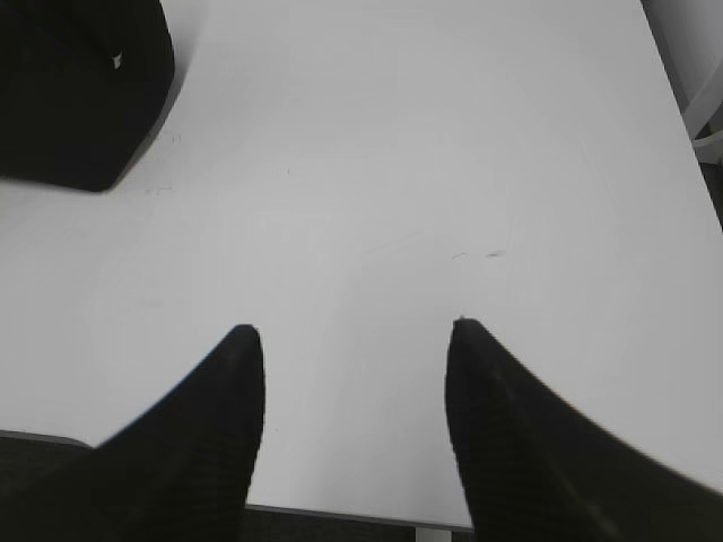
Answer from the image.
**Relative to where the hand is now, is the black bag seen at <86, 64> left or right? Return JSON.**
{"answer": "left"}

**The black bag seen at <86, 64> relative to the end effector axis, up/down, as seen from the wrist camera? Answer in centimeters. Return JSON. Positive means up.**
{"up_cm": 3.6}

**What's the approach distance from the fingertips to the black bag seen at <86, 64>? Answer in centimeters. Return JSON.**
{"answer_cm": 25.5}

